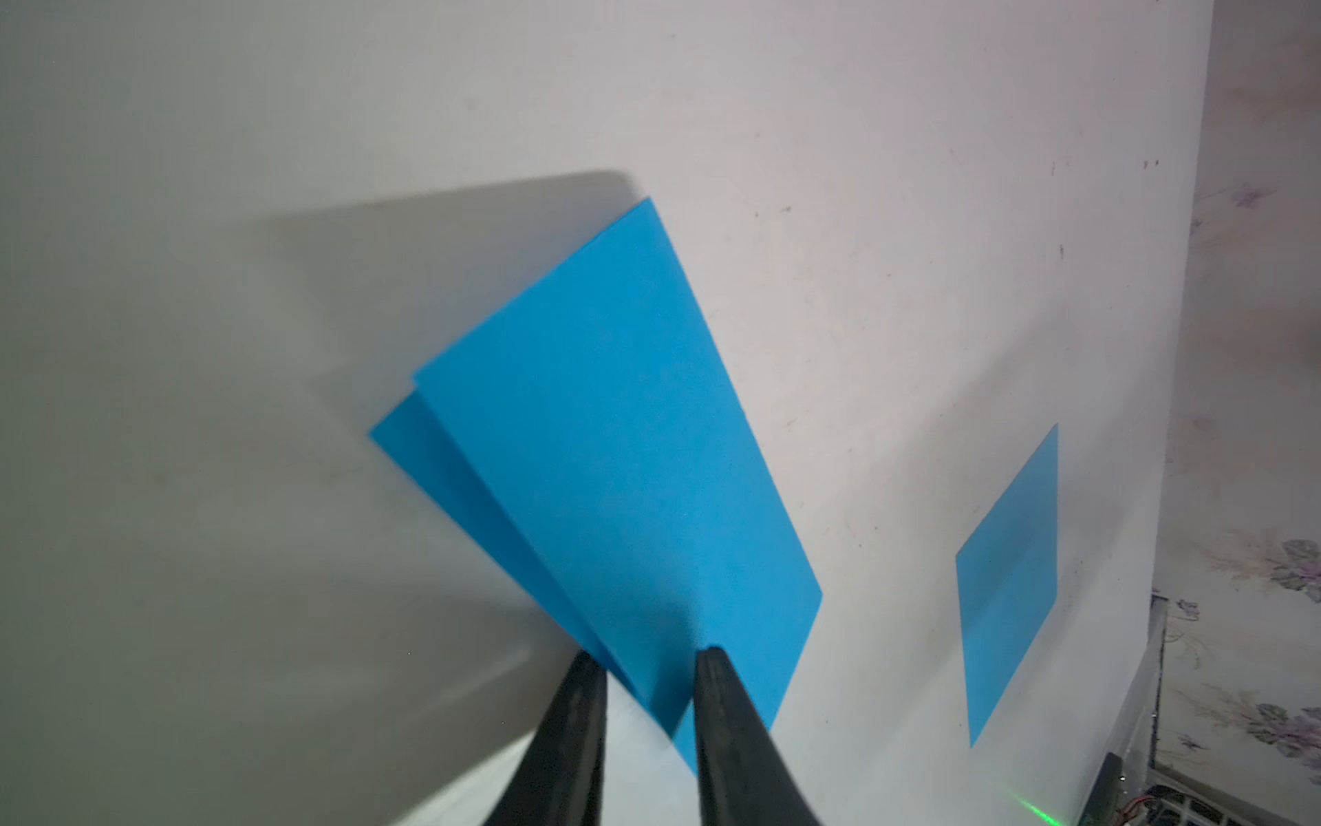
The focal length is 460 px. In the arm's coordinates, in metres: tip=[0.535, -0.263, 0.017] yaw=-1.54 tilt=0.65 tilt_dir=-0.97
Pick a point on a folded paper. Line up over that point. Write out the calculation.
Folded paper: at (614, 465)
Going straight down, the gripper lands at: (644, 659)
Error right in the picture ≈ -0.008 m
Error up in the picture ≈ 0.040 m
Picture right, in the arm's axes = (cos(yaw), sin(yaw)) = (cos(-1.54), sin(-1.54)) = (0.031, -1.000)
Picture up, in the arm's axes = (-sin(yaw), cos(yaw)) = (1.000, 0.031)
Move = error right × picture right + error up × picture up = -0.008 × (0.031, -1.000) + 0.040 × (1.000, 0.031) = (0.040, 0.009) m
Goal = tip + move = (0.535, -0.263) + (0.040, 0.009) = (0.575, -0.254) m
Distance to move = √(0.040² + 0.009²) = 0.041 m
Lined up to begin with (within 0.02 m)? 0.041 ≥ 0.02, so no
